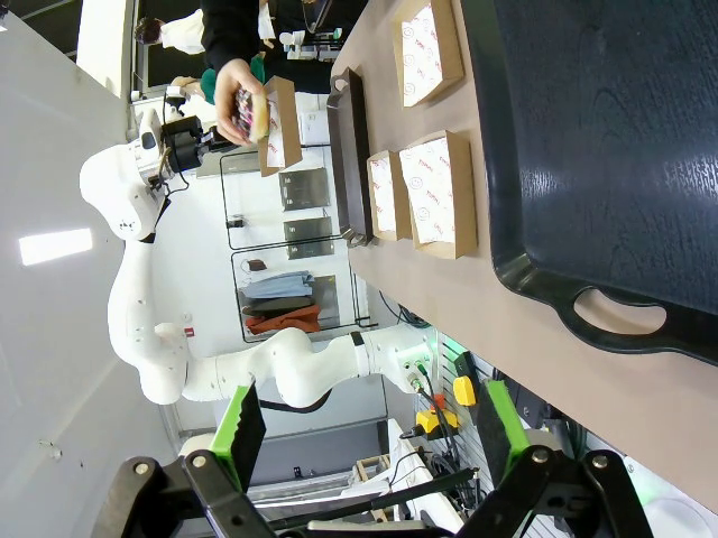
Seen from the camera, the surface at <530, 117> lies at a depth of 30.7 centimetres.
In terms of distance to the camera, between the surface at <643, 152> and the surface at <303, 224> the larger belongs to the surface at <303, 224>.
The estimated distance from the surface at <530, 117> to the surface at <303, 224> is 424.7 centimetres.
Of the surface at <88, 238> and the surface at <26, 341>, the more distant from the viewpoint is the surface at <88, 238>.
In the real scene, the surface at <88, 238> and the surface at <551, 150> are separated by 369.0 centimetres, point to point.
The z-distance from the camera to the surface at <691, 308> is 18.4 centimetres.
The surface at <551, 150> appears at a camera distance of 28.9 centimetres.
